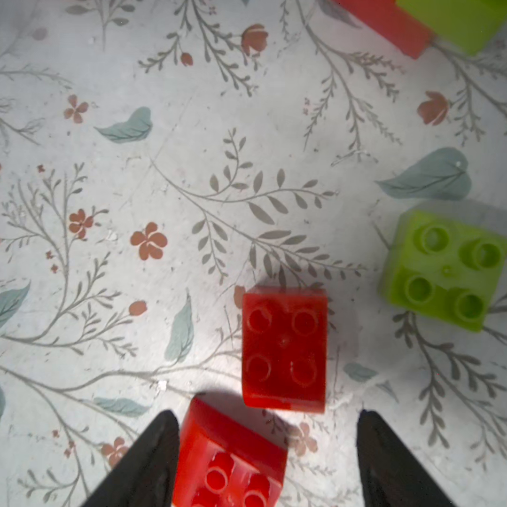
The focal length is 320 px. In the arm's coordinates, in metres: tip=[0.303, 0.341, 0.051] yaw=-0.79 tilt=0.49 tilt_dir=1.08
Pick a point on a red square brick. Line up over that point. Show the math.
Red square brick: at (284, 349)
Going straight down, the gripper lands at: (282, 397)
Offset right in the image: about 0.001 m
Offset up in the image: about 0.016 m
Image right, in the arm's axes = (cos(yaw), sin(yaw)) = (cos(-0.79), sin(-0.79)) = (0.704, -0.710)
Image up, in the arm's axes = (-sin(yaw), cos(yaw)) = (0.710, 0.704)
Move = offset right * image right + offset up * image up = 0.001 * (0.704, -0.710) + 0.016 * (0.710, 0.704) = (0.012, 0.011) m
Target = tip + move = (0.303, 0.341) + (0.012, 0.011) = (0.315, 0.352) m
Distance to move = sqrt(0.012^2 + 0.011^2) = 0.016 m
Already lined up (within 0.02 m)? 0.016 < 0.02, so yes
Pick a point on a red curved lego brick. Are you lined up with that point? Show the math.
Red curved lego brick: at (229, 471)
Going straight down, the gripper lands at: (282, 397)
Offset right in the image: about -0.020 m
Offset up in the image: about -0.028 m
Image right, in the arm's axes = (cos(yaw), sin(yaw)) = (cos(-0.79), sin(-0.79)) = (0.704, -0.710)
Image up, in the arm's axes = (-sin(yaw), cos(yaw)) = (0.710, 0.704)
Move = offset right * image right + offset up * image up = -0.020 * (0.704, -0.710) + (-0.028) * (0.710, 0.704) = (-0.034, -0.006) m
Target = tip + move = (0.303, 0.341) + (-0.034, -0.006) = (0.269, 0.335) m
Distance to move = sqrt((-0.034)^2 + (-0.006)^2) = 0.035 m
Lined up (within 0.02 m)? 0.035 >= 0.02, so no
